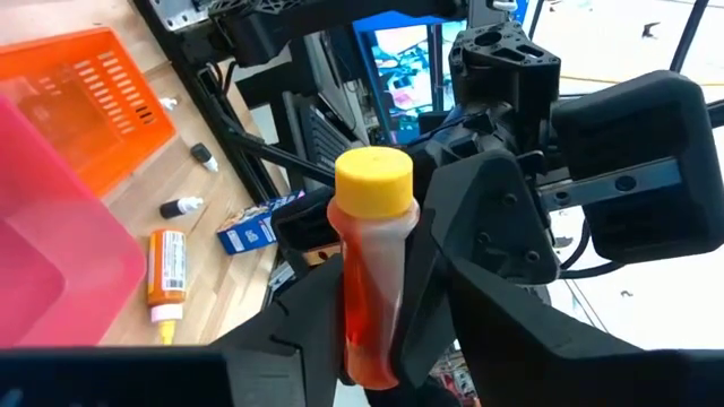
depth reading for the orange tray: 0.351 metres.
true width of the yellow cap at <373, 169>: 0.017 metres.
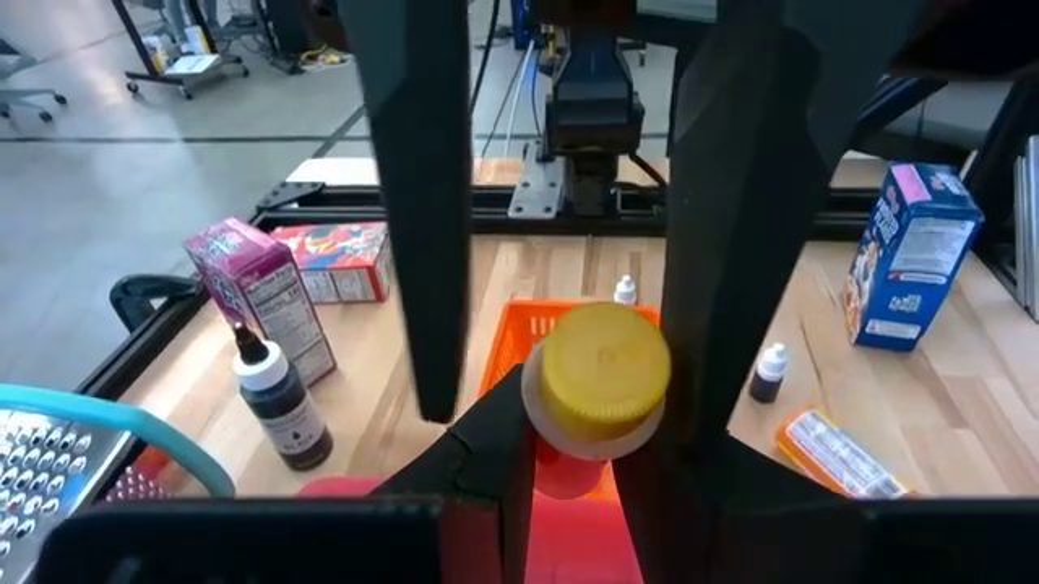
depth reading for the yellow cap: 0.066 metres.
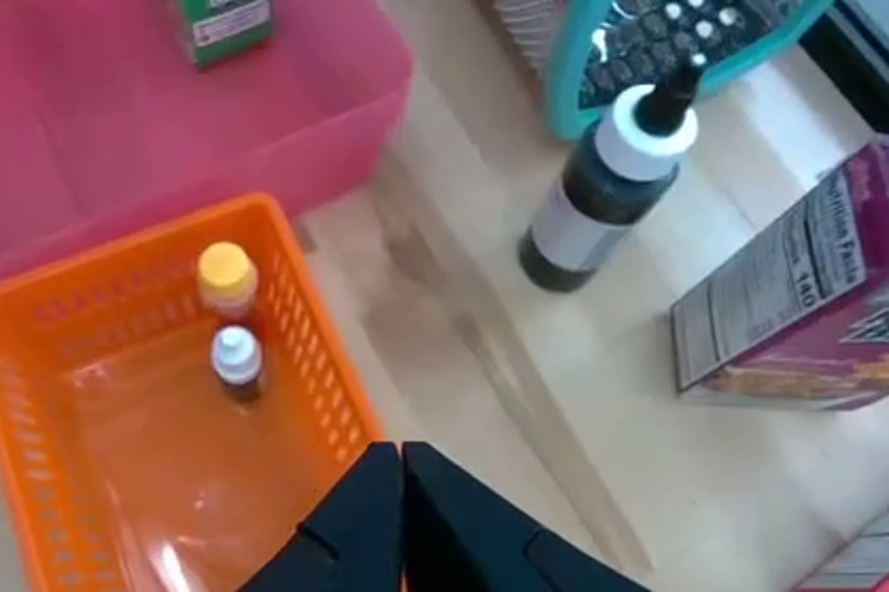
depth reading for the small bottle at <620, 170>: 0.221 metres.
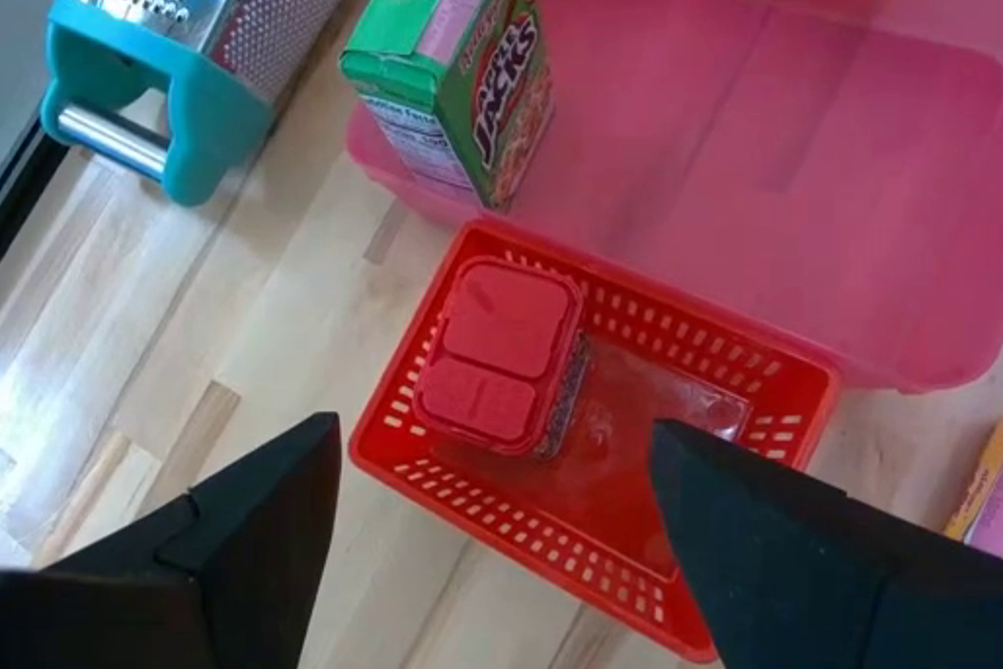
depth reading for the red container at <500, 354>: 0.219 metres.
